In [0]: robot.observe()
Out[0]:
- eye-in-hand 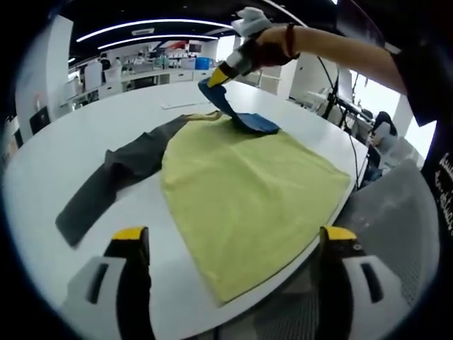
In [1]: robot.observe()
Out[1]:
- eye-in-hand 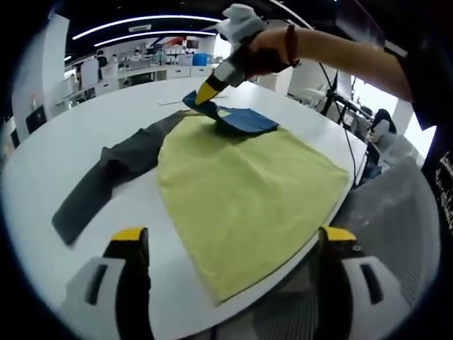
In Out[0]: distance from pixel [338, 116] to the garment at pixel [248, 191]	253 centimetres.
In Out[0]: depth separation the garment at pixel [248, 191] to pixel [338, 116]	166 centimetres.
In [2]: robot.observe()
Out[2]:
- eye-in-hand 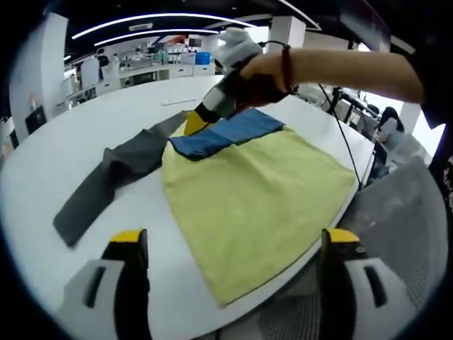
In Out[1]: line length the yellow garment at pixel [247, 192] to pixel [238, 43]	23 centimetres.
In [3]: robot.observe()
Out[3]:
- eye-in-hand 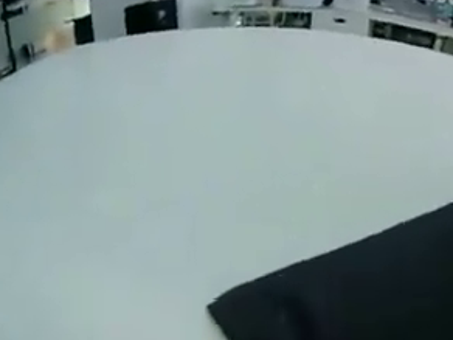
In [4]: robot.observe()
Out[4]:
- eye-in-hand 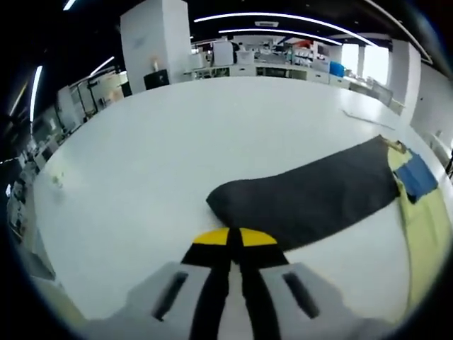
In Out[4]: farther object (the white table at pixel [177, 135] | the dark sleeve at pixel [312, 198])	The white table.
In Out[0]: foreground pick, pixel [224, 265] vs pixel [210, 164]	Pixel [224, 265].
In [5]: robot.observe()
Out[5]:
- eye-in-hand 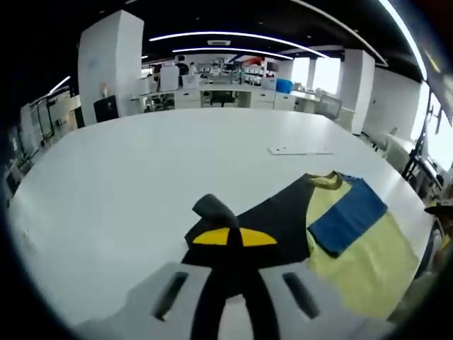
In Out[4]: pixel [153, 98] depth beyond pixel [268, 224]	52 centimetres.
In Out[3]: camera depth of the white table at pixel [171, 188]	24 centimetres.
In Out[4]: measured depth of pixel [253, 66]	185 centimetres.
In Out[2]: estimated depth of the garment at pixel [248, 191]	23 centimetres.
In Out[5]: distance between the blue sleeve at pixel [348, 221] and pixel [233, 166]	32 centimetres.
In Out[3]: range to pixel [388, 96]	39 centimetres.
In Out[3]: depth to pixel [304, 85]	43 centimetres.
